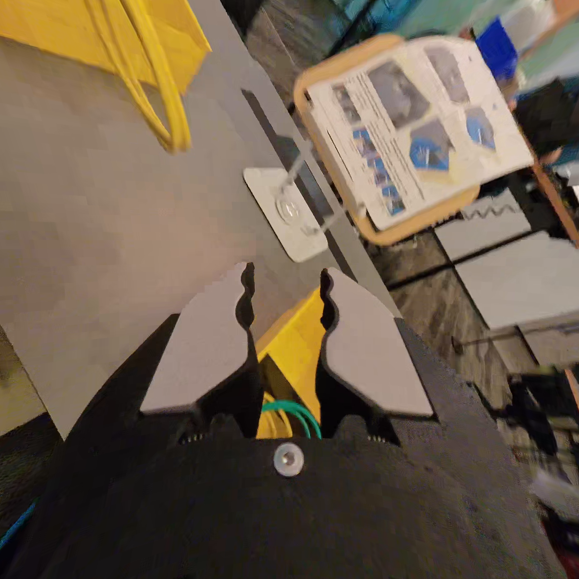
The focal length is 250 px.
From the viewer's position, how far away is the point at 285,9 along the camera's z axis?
336.8 centimetres

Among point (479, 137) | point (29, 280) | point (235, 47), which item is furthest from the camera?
point (235, 47)

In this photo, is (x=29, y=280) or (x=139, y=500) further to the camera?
(x=29, y=280)

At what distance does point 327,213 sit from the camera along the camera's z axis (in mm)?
711

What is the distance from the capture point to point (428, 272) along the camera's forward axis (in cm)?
201.6

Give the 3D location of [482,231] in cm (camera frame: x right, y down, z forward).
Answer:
(287.6, -87.9, 373.9)

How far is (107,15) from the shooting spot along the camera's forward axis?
33.2cm

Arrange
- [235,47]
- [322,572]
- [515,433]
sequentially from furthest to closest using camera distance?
[515,433] > [235,47] > [322,572]

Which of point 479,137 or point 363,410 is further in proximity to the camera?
point 479,137

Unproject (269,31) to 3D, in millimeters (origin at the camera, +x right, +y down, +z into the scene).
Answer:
(-215, -2879, 2750)

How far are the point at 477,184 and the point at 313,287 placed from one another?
13.69 inches

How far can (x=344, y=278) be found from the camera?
0.114m

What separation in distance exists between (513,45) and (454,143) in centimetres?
135.9

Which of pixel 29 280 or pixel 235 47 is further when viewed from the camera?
pixel 235 47

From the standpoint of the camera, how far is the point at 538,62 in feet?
8.825

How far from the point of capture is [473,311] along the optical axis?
4.180 m

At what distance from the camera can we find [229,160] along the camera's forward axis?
0.514m

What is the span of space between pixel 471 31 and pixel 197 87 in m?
1.458

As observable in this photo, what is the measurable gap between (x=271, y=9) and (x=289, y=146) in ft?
12.499

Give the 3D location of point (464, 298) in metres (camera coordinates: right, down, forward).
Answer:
(2.875, 0.133, 4.130)

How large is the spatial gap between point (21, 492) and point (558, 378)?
3.219m

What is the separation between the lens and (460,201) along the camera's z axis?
0.444m

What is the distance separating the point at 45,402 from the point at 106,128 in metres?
0.368
